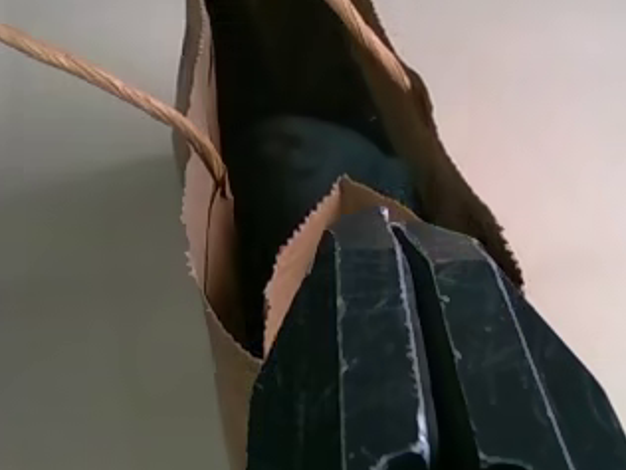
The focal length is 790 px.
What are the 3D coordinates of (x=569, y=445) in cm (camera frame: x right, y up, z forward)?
(1.9, -1.6, 6.0)

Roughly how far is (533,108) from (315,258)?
0.301m

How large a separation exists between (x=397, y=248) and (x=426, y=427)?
0.074 ft

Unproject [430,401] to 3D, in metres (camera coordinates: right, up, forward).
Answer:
(0.009, -0.013, 0.063)

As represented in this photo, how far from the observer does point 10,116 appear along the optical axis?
0.344 m

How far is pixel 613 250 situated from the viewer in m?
0.307

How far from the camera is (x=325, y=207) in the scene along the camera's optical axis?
13.6 centimetres

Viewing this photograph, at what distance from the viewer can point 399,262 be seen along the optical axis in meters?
0.076

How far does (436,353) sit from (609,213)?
27.5cm

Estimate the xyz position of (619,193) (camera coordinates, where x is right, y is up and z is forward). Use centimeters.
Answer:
(12.8, 1.7, 32.2)

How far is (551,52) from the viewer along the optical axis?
1.233ft

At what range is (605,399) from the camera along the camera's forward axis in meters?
0.064

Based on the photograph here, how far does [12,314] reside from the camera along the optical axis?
0.929 ft

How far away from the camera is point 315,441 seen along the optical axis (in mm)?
60

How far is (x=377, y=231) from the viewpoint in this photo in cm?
8.2
